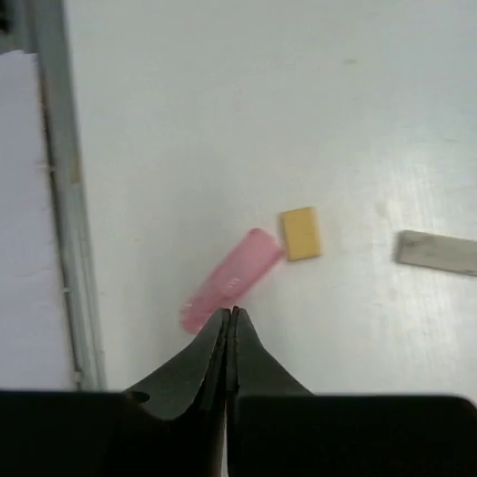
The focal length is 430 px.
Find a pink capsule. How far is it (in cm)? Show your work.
Position in the image: (229, 282)
Edges: (182, 325), (273, 237)
Size in pixels = √((273 − 182)² + (325 − 237)²) = 127 px
Actual size ≈ 8.7 cm
Depth = focal length × actual size ÷ size in pixels = 430 × 8.7 ÷ 127 = 29.5 cm
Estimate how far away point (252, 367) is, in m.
0.094
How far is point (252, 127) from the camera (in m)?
0.300
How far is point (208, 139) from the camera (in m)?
0.305
